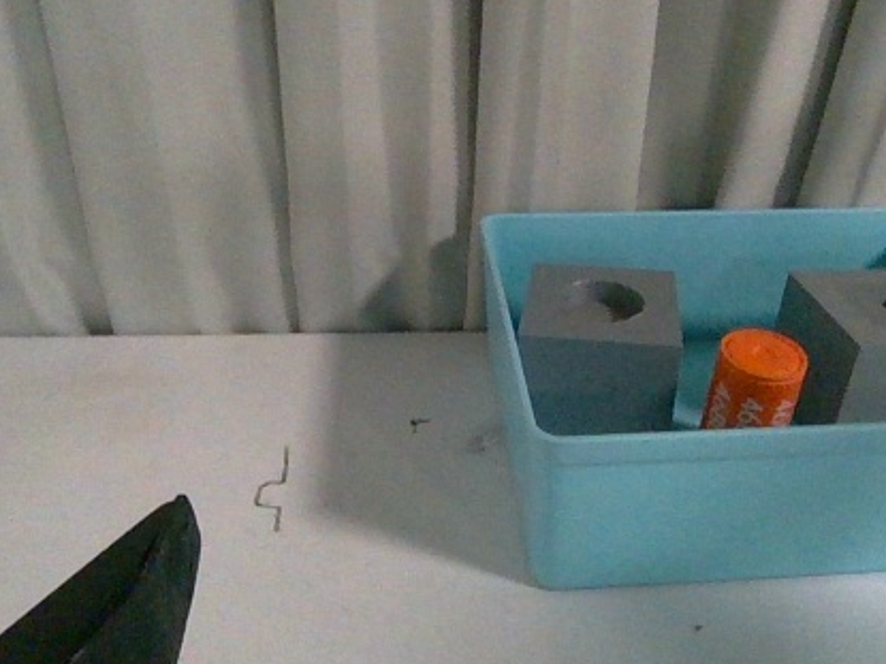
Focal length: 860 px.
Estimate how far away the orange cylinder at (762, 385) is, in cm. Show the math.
True size ~ 4.3 cm
Opposite edges: (715, 374), (800, 394)
Size in pixels = sqrt((800 - 715)**2 + (394 - 374)**2) = 87 px
Depth = focal length * true size / size in pixels = 860 * 4.3 / 87 = 42.5 cm
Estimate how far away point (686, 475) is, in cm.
37.9
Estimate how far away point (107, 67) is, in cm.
51.5
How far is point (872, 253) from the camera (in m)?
0.597
